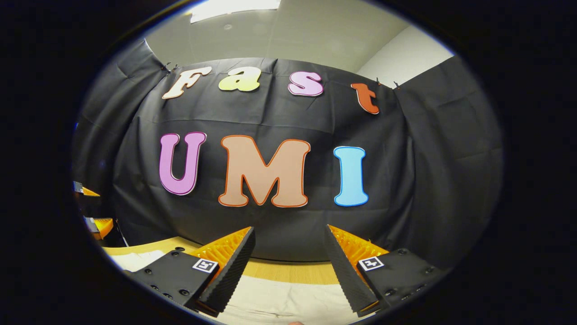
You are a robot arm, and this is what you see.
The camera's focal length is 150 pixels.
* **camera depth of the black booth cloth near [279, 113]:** 61.7 centimetres
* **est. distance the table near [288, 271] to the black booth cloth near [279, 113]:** 80.8 centimetres
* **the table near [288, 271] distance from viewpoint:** 47.4 centimetres
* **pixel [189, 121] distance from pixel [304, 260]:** 91.6 centimetres
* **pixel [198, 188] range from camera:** 49.5 centimetres
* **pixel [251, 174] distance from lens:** 54.9 centimetres
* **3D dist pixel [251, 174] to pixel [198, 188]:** 23.7 centimetres
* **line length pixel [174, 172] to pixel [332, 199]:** 69.6 centimetres
